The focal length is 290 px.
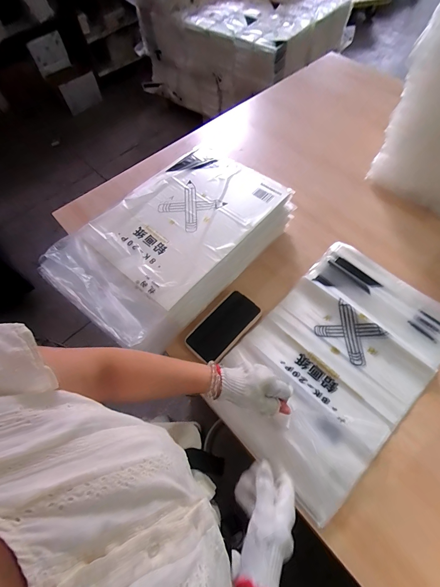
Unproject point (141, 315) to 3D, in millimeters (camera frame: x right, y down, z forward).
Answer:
(-140, 39, 524)

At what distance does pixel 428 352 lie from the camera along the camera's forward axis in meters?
0.57

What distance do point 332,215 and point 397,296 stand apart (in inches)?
12.40

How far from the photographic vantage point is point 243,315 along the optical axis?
2.037ft

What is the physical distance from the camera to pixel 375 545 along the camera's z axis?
1.487 ft

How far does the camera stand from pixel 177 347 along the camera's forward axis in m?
0.60

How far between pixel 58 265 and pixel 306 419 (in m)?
0.53

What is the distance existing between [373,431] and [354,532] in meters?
0.15

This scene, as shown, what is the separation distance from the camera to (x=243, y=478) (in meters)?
0.45

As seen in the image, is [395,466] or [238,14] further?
[238,14]

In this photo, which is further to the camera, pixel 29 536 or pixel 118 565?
pixel 118 565

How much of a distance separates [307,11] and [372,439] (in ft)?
7.33

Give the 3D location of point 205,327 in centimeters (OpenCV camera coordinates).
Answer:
(-3.1, 7.3, 62.4)

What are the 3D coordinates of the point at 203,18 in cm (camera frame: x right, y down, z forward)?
(-9.8, -159.8, 171.2)

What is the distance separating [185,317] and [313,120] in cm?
85.3

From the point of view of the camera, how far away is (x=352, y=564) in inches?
17.33

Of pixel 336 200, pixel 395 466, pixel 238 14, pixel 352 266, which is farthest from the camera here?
pixel 238 14

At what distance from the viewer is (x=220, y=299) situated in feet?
2.15

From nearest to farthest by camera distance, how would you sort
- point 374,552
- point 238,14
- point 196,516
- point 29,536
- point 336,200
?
point 29,536 → point 196,516 → point 374,552 → point 336,200 → point 238,14

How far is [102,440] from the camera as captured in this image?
24.7 centimetres

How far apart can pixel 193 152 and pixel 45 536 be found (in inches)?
28.96

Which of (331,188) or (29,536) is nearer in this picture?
(29,536)

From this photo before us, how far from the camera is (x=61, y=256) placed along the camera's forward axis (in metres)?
0.57
